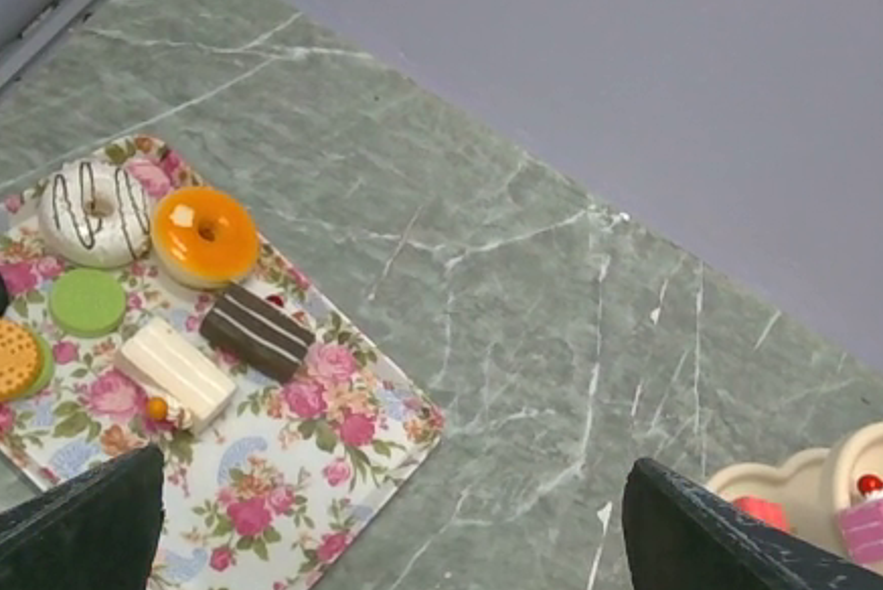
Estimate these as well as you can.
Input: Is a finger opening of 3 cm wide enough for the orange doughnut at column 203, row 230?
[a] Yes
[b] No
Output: [b]
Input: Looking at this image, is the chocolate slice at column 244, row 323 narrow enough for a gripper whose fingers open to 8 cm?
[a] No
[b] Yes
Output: [b]
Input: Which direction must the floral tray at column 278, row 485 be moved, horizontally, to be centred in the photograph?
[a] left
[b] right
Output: [b]
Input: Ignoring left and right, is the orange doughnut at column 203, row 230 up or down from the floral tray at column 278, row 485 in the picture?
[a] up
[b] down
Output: [a]
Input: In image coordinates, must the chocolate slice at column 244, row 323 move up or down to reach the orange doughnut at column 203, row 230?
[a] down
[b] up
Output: [b]
